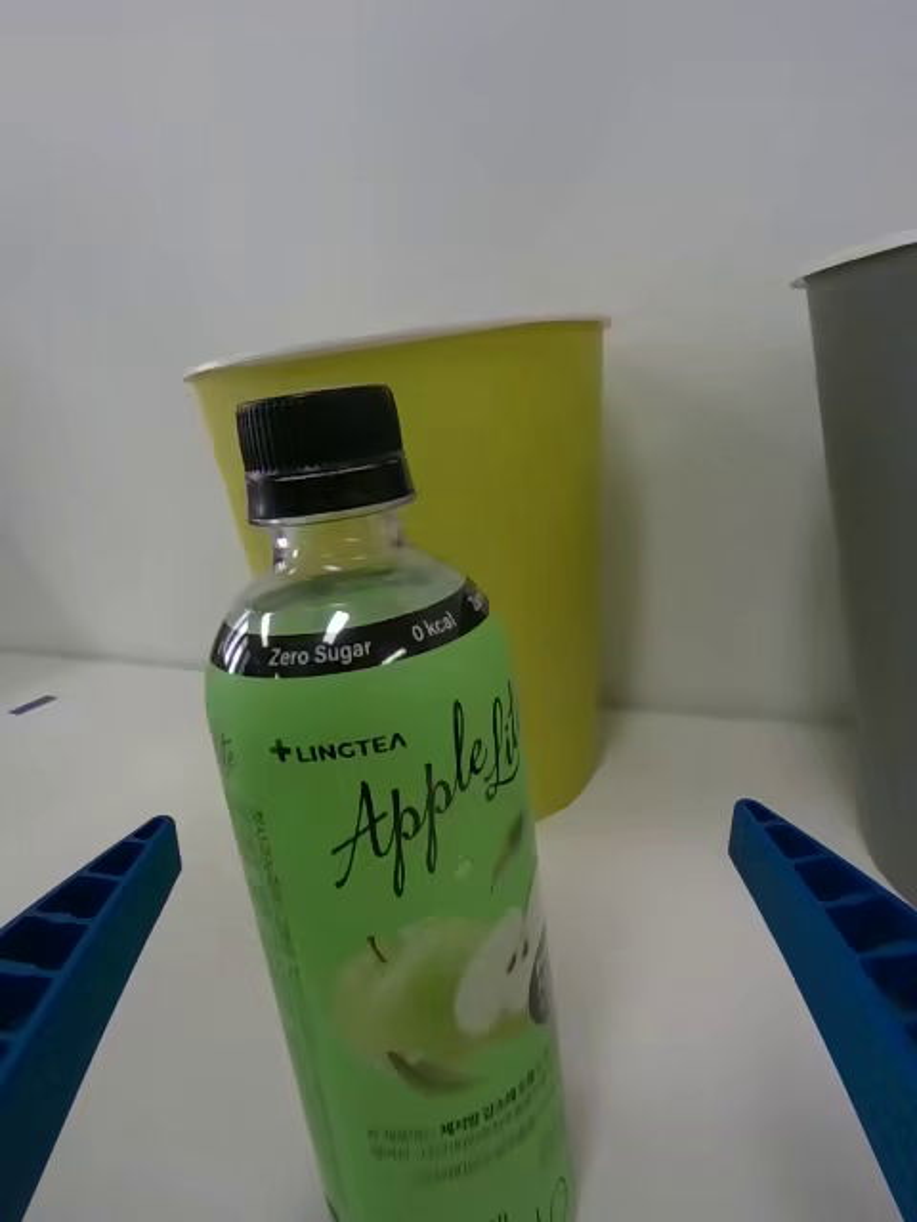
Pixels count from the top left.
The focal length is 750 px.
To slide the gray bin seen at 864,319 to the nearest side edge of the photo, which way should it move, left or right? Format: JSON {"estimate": "right"}
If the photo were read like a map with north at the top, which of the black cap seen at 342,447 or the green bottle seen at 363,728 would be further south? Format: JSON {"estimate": "the green bottle"}
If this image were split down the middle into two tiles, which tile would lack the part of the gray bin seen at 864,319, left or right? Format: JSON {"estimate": "left"}
